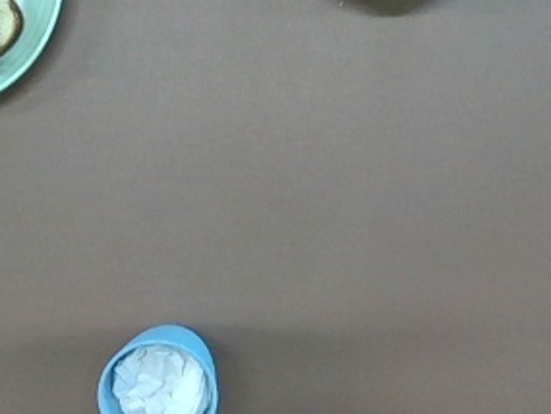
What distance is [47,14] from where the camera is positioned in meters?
0.556

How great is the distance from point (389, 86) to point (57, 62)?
0.816 ft

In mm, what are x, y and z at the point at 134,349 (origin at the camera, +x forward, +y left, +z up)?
(505, 97, -98)

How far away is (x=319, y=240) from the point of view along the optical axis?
0.587 m

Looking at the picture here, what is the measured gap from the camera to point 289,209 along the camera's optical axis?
0.584m

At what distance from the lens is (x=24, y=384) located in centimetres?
58.4

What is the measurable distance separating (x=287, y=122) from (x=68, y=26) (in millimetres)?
176

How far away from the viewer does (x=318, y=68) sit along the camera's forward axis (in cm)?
57.9

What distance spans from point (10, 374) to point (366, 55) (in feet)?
1.219

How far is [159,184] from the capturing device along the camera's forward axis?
58.0cm

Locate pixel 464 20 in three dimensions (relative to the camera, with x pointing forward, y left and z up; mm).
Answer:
(582, -141, 137)

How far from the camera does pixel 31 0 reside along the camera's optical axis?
1.845 ft

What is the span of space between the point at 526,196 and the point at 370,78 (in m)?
0.152

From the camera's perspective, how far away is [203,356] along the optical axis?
508 millimetres

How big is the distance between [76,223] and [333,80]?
22.4 centimetres

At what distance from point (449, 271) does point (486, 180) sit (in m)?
0.075

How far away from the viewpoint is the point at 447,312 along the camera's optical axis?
1.947ft

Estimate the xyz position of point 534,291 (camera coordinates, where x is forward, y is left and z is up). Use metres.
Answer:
(0.596, -0.206, -0.068)
